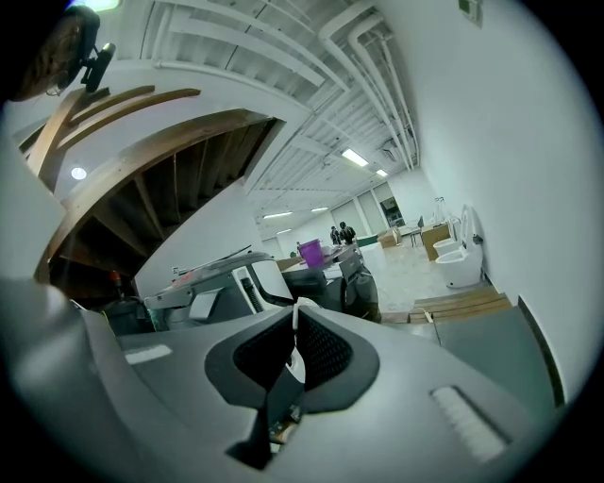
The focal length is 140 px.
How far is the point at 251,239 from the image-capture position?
7.251ft

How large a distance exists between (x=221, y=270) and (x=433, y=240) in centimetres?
343.7

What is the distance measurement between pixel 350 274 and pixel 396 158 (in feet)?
14.359

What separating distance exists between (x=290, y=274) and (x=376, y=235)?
463.3 centimetres

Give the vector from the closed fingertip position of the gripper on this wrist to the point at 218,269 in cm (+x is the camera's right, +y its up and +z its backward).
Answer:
(-35.1, -8.8, -46.0)

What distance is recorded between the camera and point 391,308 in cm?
169.6

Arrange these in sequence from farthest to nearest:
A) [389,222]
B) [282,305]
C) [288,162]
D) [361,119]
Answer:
[389,222] → [288,162] → [361,119] → [282,305]

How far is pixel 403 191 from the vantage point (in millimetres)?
4038

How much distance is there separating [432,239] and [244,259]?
331.1 centimetres

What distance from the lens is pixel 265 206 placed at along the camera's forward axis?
4.197 m

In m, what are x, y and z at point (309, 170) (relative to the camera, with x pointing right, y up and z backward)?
(0.205, 1.605, -3.228)

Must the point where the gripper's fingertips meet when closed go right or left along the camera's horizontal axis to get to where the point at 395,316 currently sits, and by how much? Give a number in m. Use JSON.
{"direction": "right", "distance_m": 0.945}

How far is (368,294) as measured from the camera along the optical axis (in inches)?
42.81

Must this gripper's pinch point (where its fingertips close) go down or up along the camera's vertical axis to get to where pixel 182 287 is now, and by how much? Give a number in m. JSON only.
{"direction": "down", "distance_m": 0.131}

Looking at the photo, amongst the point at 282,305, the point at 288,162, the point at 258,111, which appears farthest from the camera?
the point at 288,162

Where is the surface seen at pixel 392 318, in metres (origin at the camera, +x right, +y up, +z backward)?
(0.895, -0.795, -1.143)

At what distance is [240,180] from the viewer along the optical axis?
2281mm

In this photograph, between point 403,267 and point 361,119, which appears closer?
point 361,119

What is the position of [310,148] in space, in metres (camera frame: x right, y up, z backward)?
(0.173, 1.469, -2.137)

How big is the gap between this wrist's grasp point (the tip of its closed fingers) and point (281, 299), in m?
0.736

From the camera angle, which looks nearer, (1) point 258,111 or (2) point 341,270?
(2) point 341,270

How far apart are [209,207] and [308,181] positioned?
9.008ft

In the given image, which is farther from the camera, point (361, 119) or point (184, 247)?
point (361, 119)

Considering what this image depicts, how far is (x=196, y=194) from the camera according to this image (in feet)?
4.500

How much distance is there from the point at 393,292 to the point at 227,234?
9.054 ft

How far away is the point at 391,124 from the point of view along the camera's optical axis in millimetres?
1670

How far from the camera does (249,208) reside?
2327 millimetres
